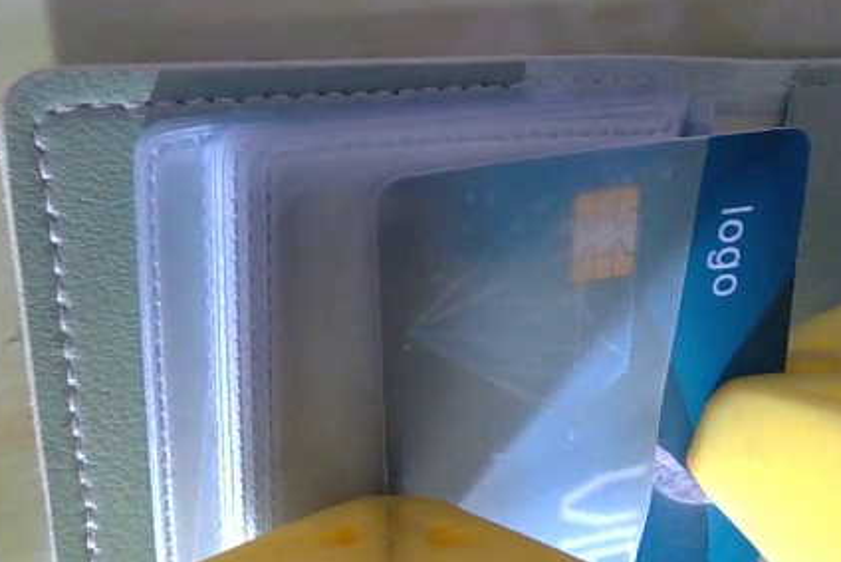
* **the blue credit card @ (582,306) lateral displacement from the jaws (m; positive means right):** 0.02
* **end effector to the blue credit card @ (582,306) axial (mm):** 10
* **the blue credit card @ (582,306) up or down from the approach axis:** up
